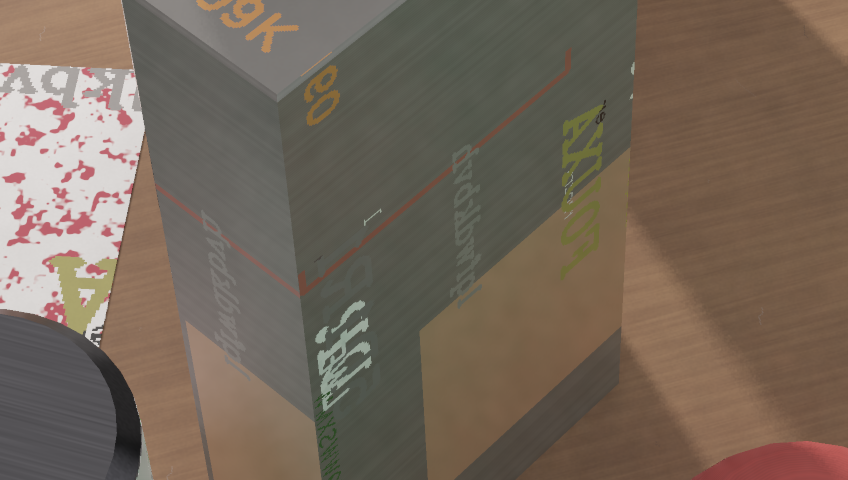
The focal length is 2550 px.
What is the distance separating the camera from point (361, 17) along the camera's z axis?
0.439m

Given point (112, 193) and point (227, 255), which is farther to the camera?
point (112, 193)

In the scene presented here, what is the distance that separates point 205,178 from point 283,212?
0.90 inches

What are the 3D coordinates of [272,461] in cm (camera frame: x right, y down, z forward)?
(-3.2, 4.7, 53.5)

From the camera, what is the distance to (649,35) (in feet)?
2.252

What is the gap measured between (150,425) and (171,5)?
0.193 meters

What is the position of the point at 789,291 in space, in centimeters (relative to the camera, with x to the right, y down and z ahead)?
(9.1, 1.3, 63.2)

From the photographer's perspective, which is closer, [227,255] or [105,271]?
[227,255]

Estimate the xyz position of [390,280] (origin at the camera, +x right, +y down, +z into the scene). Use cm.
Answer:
(-0.7, 0.8, 49.6)

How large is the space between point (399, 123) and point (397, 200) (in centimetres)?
2.1

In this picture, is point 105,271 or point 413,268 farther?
point 105,271

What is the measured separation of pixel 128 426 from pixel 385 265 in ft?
0.196

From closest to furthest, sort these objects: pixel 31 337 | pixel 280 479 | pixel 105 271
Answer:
pixel 31 337
pixel 280 479
pixel 105 271

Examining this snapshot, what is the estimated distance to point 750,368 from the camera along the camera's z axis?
0.618 meters

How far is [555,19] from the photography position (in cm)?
48.8

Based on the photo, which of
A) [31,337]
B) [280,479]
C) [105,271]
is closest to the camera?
[31,337]

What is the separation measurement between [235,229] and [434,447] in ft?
0.330

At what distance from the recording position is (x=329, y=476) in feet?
1.716

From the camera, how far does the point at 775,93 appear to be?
2.206 ft

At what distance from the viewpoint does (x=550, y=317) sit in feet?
1.848

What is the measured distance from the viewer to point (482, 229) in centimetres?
51.4

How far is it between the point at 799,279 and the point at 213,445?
0.164 metres

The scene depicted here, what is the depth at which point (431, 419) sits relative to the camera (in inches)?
21.47
